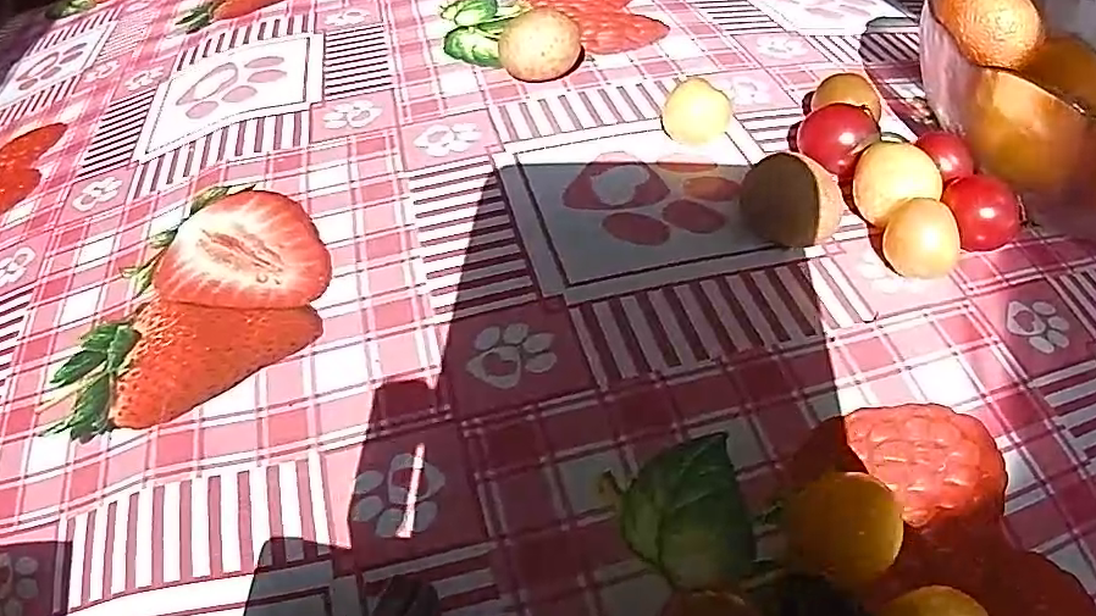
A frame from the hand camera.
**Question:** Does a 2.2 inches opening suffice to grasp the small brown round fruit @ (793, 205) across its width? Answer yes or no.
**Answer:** yes

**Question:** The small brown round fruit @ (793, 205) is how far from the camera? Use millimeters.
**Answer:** about 171 millimeters

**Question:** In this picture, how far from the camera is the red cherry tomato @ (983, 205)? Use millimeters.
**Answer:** about 172 millimeters

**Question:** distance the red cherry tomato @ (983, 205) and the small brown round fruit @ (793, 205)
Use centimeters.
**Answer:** about 5 centimeters

